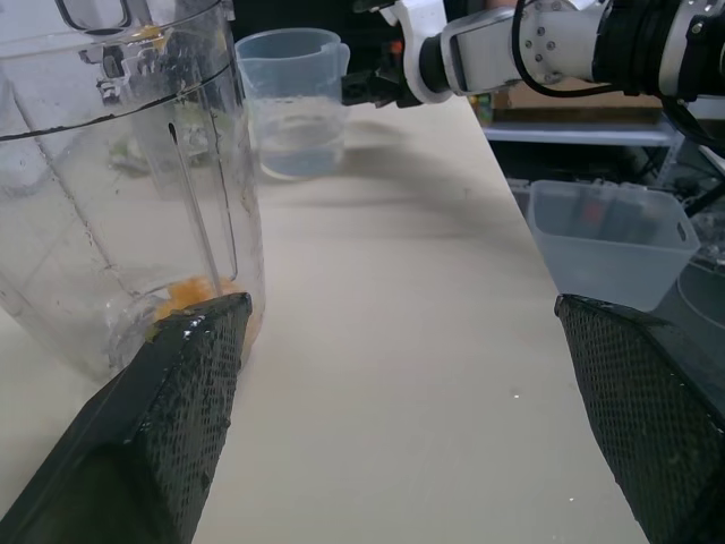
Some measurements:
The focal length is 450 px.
Prompt: Find the depth of the jar at pixel x=124, y=169.
Response: 135 millimetres

Prompt: How much distance separates the camera from point x=275, y=192?
Response: 401 millimetres

Prompt: Please give distance of point x=214, y=103 from the jar at pixel x=124, y=169.
Response: 37 millimetres

Prompt: Estimate the distance from the camera to point x=416, y=358.
Response: 252 millimetres

Prompt: Where along the depth axis is point x=467, y=287, counting from the camera?
Response: 300 millimetres

Prompt: What's the as-the-crow-flies distance from point x=467, y=287 to point x=205, y=61?
Response: 213 millimetres

